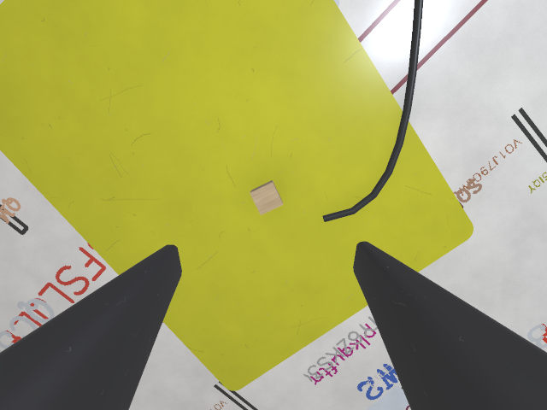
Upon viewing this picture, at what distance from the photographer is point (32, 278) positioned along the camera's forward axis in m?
0.238

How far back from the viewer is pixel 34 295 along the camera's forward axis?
242 mm

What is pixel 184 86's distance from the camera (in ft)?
0.681

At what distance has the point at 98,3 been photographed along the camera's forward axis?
195 mm

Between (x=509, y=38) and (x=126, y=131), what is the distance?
338 millimetres

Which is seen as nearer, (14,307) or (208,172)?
(208,172)

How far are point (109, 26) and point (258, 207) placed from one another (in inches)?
7.59

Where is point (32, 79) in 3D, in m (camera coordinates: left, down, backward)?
(0.205, -0.107, -0.205)

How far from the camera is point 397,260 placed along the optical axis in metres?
0.074

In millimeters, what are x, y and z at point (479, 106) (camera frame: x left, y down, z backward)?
(-182, -87, -213)

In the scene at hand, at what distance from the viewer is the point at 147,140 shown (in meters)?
0.215

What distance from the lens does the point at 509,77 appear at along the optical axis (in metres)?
0.209

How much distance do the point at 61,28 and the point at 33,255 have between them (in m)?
0.206

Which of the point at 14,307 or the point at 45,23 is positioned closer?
the point at 45,23

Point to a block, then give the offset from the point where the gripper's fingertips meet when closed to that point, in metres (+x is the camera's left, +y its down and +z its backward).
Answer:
(266, 197), offset (0.004, -0.026, -0.113)

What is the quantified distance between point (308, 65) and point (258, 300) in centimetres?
22.4

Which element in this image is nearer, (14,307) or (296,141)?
(296,141)

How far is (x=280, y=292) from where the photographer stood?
244 mm
